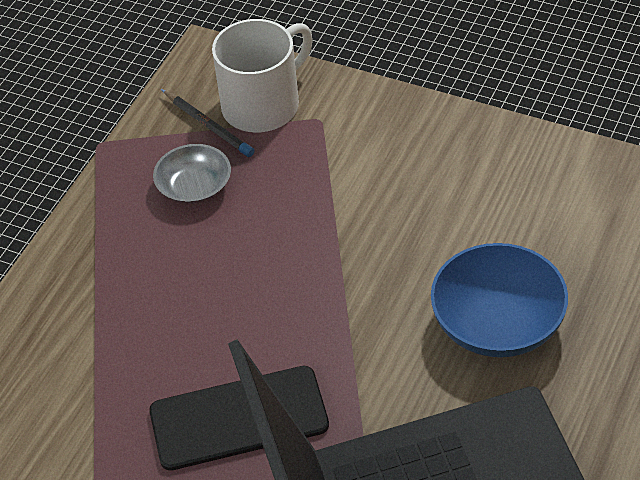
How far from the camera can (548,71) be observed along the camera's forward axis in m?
2.558

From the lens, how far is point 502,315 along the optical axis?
1419mm

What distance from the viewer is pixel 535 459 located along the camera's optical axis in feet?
4.282

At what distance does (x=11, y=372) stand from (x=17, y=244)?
99.1 centimetres

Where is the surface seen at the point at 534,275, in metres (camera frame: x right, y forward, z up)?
(0.199, 1.426, -0.033)

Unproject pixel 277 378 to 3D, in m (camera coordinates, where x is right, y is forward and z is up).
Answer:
(-0.038, 1.380, -0.124)

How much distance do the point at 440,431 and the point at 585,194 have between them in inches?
12.62

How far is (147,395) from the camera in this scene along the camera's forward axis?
1.387m

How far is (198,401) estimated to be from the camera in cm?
136.9

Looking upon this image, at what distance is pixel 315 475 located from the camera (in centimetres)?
125.0

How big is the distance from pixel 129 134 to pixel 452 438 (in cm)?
50.7

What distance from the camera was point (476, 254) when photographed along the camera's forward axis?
4.695ft

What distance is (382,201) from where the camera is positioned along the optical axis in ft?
5.001

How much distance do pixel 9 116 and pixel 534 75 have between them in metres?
0.875

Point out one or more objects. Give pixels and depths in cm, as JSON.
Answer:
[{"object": "phone", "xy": [229, 418], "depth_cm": 135.6}, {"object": "bowl", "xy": [192, 173], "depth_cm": 155.5}]

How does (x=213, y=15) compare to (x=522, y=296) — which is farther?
(x=213, y=15)

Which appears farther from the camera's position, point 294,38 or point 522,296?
point 294,38

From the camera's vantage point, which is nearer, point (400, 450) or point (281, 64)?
point (400, 450)
